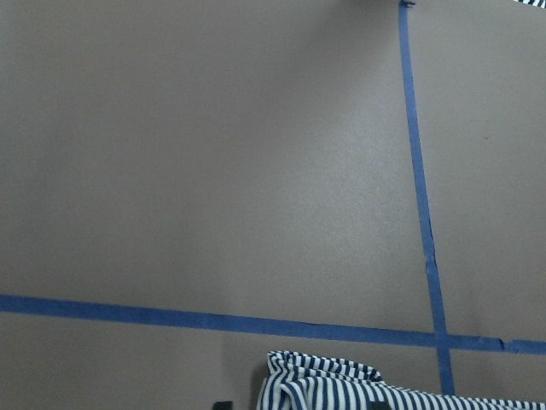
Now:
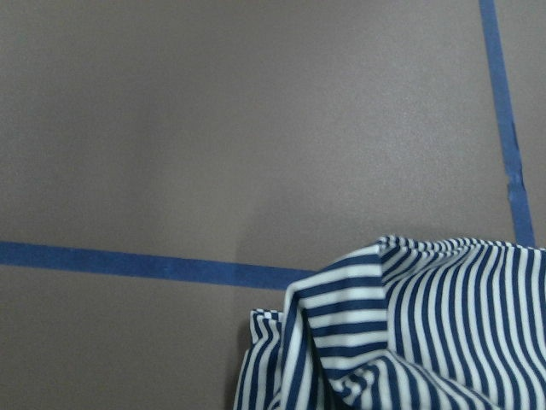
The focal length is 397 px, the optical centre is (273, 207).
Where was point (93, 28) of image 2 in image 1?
[146, 146]
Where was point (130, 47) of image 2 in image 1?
[173, 161]
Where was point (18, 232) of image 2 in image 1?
[100, 296]
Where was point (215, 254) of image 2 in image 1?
[237, 311]
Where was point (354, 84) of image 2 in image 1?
[326, 191]
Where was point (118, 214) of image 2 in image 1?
[170, 283]
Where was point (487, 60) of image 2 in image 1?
[413, 175]
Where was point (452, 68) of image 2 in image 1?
[390, 181]
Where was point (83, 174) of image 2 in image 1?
[144, 254]
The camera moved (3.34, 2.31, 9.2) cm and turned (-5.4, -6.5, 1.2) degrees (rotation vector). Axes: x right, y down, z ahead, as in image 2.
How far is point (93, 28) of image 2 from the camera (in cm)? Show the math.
Same point in image 1: (146, 146)
Lens distortion: small
Without the rotation = (146, 146) rotated by (5.4, 6.5, -1.2) degrees = (191, 112)
Parallax in x = 191 - 93 = 98 px
Pixels from centre = 191 - 273 = -82 px
Depth = (focal length * move right - pixels from centre * move ahead) / parallax = (397 * 3.34 - (-82) * 9.2) / 98 = (1325.98 - (-754.4)) / 98 = 2080.38 / 98 = 21.2 cm
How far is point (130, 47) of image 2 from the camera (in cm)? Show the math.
Same point in image 1: (173, 161)
Lens distortion: small
Without the rotation = (173, 161) rotated by (5.4, 6.5, -1.2) degrees = (217, 126)
Parallax in x = 217 - 130 = 87 px
Pixels from centre = 217 - 273 = -56 px
Depth = (focal length * move right - pixels from centre * move ahead) / parallax = (397 * 3.34 - (-56) * 9.2) / 87 = (1325.98 - (-515.2)) / 87 = 1841.18 / 87 = 21.2 cm
